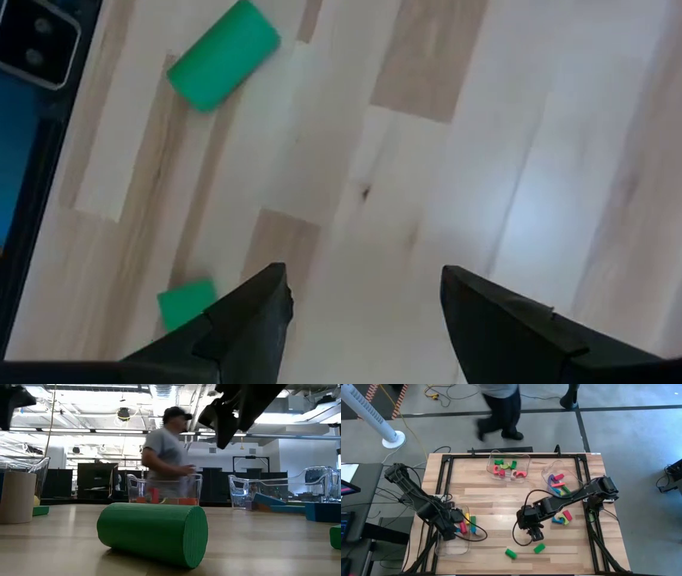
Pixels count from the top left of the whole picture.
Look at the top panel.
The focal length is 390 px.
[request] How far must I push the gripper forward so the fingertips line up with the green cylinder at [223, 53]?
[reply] Still 12.8 centimetres.
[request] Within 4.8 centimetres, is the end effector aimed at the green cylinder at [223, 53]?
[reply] No.
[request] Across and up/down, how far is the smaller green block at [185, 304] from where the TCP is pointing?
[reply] Approximately 9.2 centimetres to the left and 6.9 centimetres down.
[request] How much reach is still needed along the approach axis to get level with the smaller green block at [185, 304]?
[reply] Approximately 9.1 centimetres.
